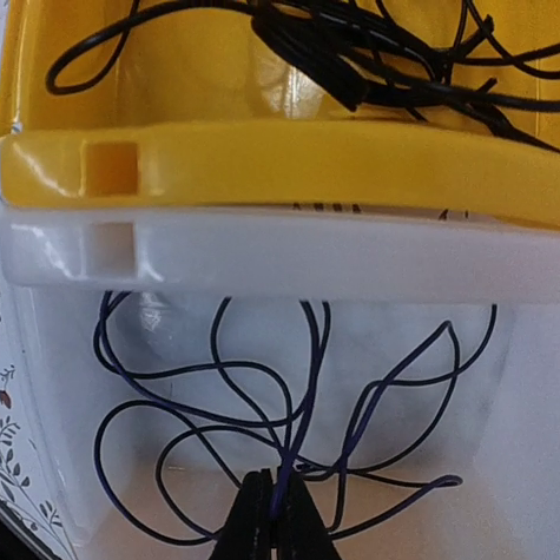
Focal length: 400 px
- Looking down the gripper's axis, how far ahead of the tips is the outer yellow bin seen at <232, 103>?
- approx. 6.2 centimeters
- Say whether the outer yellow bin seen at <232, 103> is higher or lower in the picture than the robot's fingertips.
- higher
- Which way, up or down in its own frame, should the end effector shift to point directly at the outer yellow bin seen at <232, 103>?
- up
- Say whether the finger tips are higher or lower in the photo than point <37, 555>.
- higher
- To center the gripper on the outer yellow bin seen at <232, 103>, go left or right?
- left
